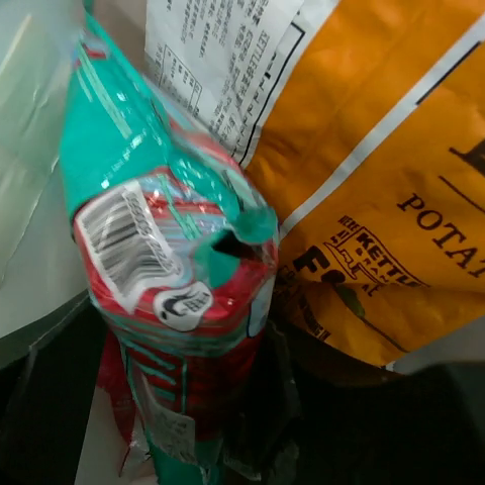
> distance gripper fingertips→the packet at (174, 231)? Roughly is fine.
Roughly 7 cm
